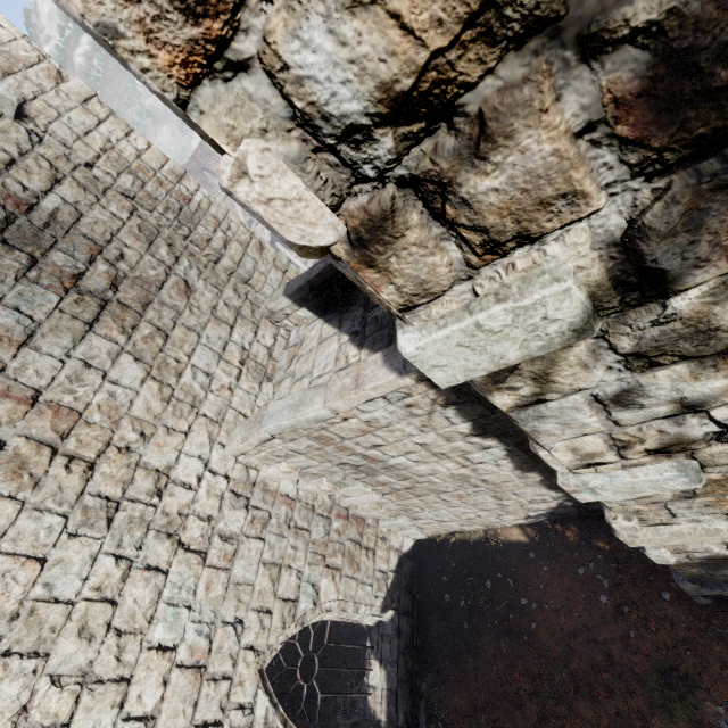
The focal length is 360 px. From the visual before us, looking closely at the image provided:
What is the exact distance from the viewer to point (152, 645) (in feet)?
15.3

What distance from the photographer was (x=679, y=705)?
16.2ft

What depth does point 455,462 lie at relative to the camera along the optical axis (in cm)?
540

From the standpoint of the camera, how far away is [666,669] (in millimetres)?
5191

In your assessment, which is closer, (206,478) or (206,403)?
(206,478)

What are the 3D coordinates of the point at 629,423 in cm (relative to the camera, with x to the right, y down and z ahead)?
(126, 28, 173)

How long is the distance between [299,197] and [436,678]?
9480 mm

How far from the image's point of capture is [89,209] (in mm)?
5812

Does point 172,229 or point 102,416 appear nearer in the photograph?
point 102,416

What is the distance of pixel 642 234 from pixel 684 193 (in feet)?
0.39

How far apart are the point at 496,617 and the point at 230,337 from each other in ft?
24.8

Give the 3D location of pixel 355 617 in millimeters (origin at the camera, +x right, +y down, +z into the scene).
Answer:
(-173, 5120, 7363)

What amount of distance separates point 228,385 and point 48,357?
8.44 feet

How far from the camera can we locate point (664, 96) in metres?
0.74

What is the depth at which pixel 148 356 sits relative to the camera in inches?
228

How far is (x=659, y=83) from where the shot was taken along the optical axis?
2.36 ft

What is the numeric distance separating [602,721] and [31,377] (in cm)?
940

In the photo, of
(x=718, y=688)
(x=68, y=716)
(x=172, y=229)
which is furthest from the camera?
(x=172, y=229)

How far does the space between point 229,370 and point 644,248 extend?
22.0ft

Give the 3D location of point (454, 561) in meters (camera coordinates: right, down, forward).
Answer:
(2.05, 4.48, 8.26)

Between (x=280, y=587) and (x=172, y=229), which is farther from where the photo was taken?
(x=172, y=229)

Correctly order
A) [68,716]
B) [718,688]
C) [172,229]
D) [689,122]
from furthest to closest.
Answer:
[172,229], [718,688], [68,716], [689,122]

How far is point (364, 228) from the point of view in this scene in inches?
40.6
